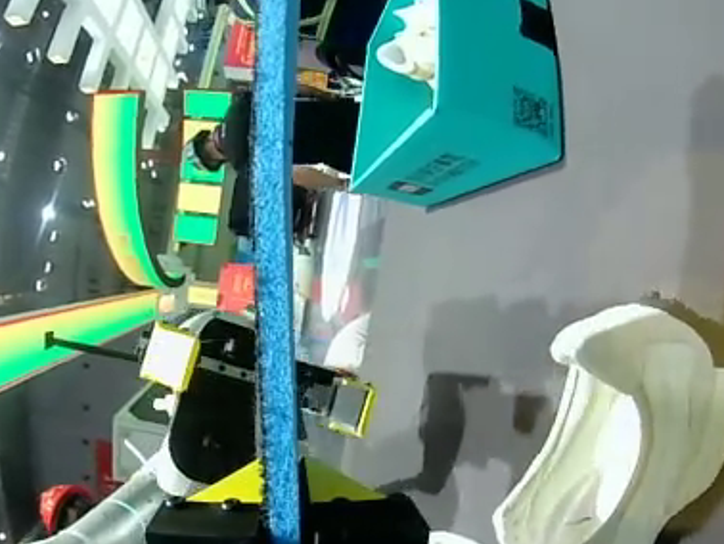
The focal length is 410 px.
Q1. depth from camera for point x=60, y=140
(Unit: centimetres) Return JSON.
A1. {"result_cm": 513.0}

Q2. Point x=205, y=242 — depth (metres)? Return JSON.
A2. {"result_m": 6.757}

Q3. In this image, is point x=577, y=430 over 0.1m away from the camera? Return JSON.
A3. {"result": true}

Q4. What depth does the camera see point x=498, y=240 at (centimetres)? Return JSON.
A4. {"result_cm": 45.6}

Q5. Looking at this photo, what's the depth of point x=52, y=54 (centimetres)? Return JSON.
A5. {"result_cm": 425.2}

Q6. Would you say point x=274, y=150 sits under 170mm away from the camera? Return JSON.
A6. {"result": true}

